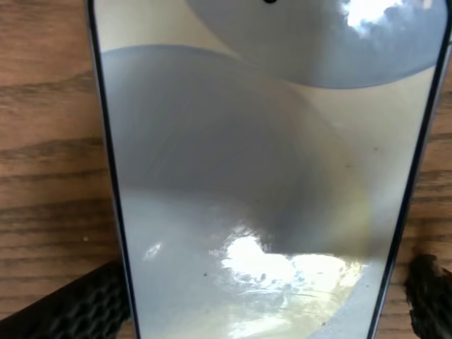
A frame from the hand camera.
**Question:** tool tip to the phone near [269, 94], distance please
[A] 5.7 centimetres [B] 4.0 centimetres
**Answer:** [A]

